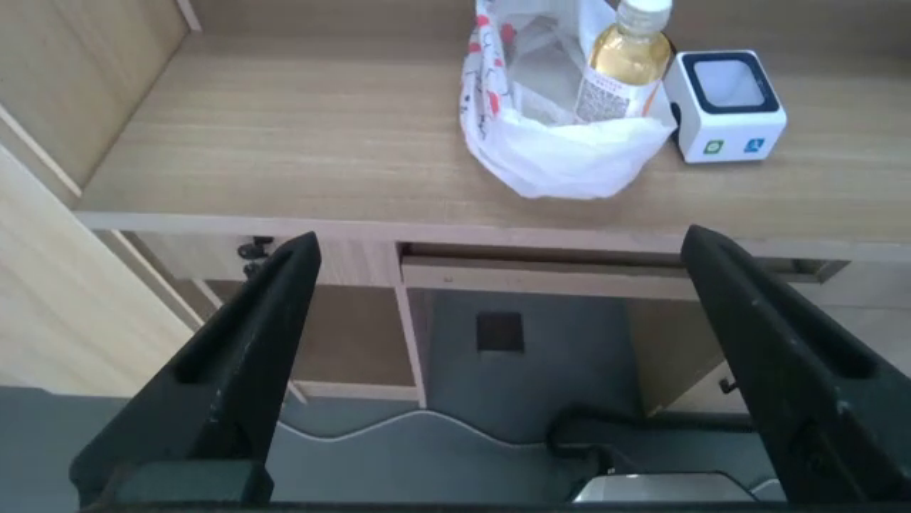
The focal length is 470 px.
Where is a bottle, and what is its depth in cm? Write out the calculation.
Location: (631, 52)
Edges: (594, 49), (662, 74)
Span in the image = √((662 − 594)² + (74 − 49)²) = 72 px
Actual span ≈ 6.0 cm
Depth = focal length × actual span ÷ span in the image = 470 × 6.0 ÷ 72 = 39.2 cm
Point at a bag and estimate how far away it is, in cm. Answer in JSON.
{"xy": [555, 157], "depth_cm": 40.1}
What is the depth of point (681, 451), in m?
1.022
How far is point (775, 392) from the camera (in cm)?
9.1
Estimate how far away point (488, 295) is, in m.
1.224
